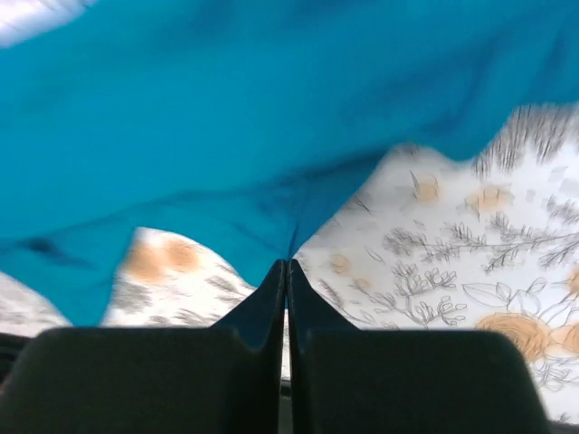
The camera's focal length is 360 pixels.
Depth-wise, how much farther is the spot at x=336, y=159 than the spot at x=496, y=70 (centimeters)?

approx. 3.8 centimetres

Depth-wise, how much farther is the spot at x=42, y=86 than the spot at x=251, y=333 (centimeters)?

approx. 12.9 centimetres

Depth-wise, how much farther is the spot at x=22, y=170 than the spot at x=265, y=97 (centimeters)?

approx. 6.3 centimetres

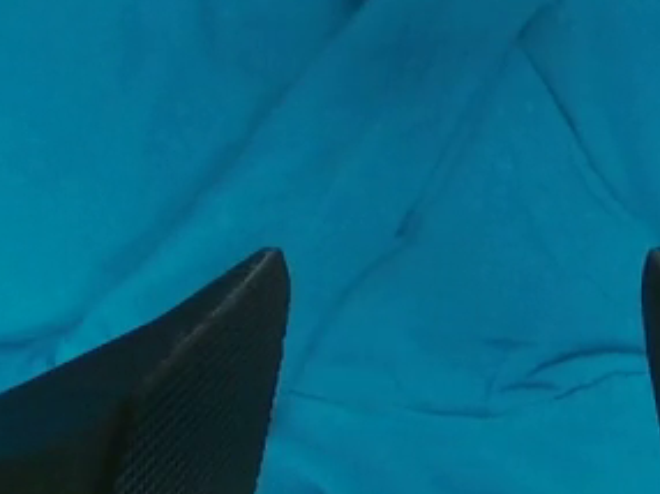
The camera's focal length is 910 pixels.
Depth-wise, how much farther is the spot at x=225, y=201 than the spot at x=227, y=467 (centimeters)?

approx. 15.4 centimetres

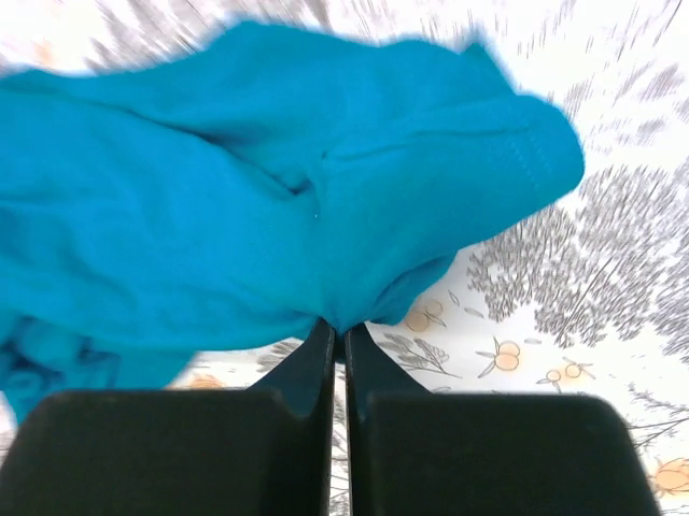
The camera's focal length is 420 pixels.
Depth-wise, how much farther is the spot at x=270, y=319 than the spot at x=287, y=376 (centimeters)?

approx. 12.3 centimetres

